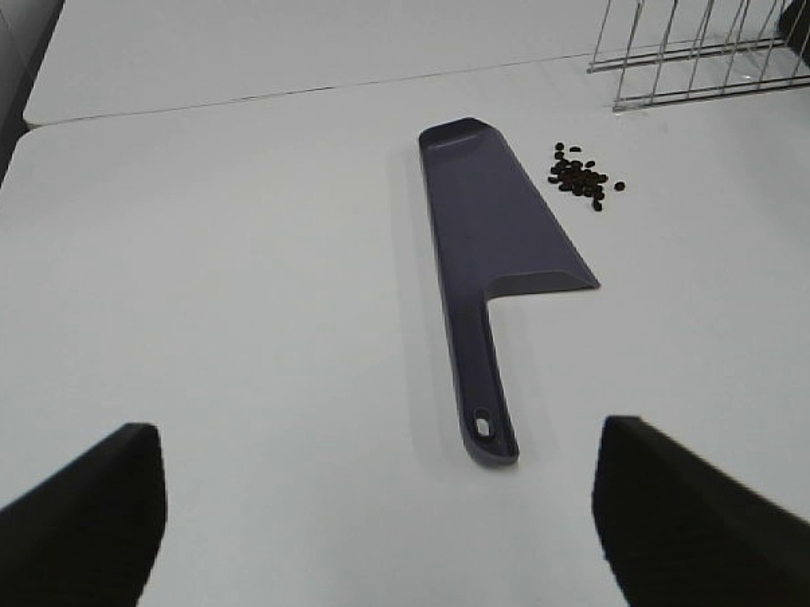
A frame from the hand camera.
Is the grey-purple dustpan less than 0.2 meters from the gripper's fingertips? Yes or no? No.
